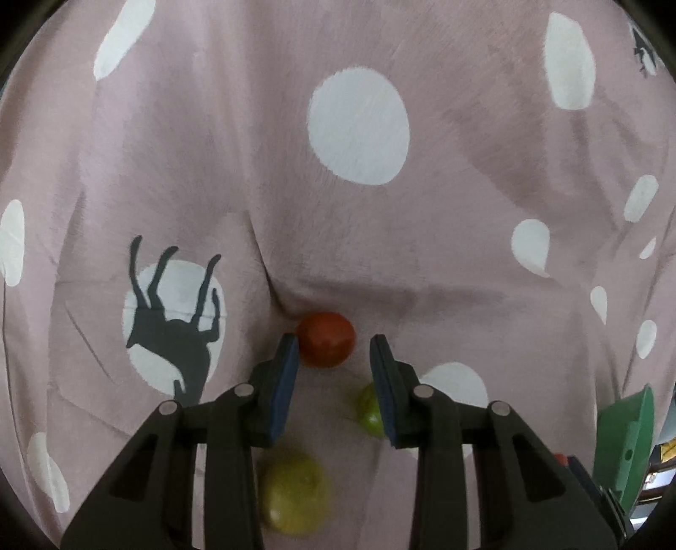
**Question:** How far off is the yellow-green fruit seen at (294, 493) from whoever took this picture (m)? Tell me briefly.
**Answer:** The depth is 0.078 metres.

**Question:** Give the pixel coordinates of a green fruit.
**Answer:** (370, 413)

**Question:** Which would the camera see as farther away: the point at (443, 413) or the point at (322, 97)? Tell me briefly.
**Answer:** Probably the point at (322, 97).

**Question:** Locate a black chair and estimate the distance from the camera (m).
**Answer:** No black chair in view, so I can't say.

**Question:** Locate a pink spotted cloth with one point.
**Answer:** (423, 237)

